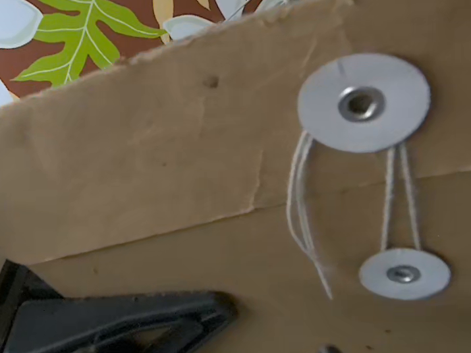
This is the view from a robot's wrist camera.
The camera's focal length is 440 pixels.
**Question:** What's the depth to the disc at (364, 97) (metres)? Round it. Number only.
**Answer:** 0.09

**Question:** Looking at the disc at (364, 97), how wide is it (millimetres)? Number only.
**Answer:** 25

